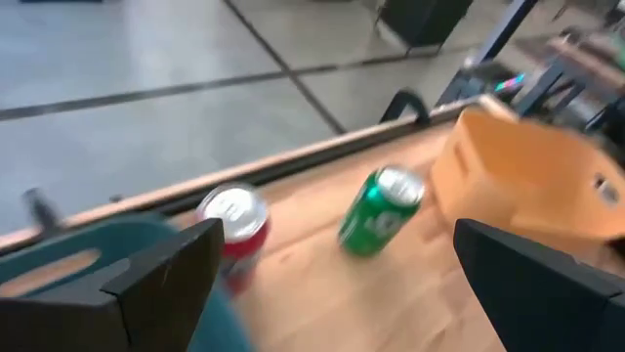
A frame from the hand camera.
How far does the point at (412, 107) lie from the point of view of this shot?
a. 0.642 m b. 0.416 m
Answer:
a
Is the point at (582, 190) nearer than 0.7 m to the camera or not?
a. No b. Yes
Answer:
b
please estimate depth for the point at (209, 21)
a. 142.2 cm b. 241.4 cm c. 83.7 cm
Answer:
b
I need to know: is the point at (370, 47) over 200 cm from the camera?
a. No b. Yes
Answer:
b
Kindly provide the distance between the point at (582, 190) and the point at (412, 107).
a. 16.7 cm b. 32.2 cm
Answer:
b
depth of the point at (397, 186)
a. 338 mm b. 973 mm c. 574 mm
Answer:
a
